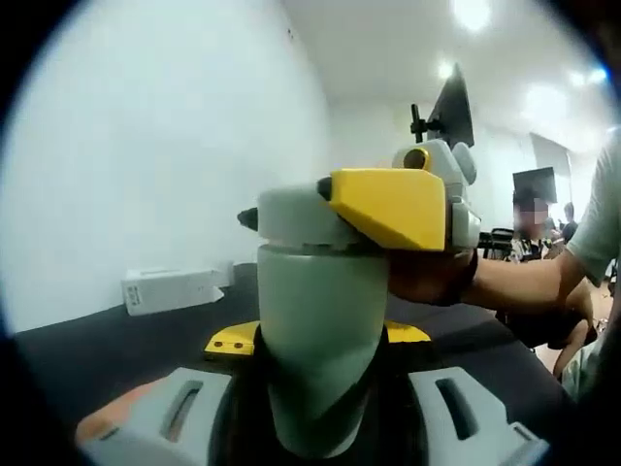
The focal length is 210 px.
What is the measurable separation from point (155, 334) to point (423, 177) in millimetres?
340

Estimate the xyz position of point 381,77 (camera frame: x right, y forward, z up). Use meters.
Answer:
(0.742, 1.704, 1.729)

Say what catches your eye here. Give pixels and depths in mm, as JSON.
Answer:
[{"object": "matching pale green lid", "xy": [296, 216], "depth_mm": 67}]

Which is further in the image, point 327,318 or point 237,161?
point 237,161

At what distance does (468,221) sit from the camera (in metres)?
0.078

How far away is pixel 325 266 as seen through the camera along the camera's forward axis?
6.6cm

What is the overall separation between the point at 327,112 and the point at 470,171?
2.528 metres

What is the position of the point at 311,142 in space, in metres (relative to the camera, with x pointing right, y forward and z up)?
(-0.026, 1.597, 0.755)

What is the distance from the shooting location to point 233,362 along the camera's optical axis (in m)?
0.066

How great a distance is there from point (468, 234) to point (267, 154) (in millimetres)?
944

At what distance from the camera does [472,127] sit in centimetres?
43.4

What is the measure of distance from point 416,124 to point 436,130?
0.328 ft

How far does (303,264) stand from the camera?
0.218 feet

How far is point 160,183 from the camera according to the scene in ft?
1.216

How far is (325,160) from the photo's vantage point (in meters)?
2.080

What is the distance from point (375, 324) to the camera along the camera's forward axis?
0.254ft

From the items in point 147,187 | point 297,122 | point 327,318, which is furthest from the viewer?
point 297,122

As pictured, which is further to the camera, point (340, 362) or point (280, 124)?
point (280, 124)
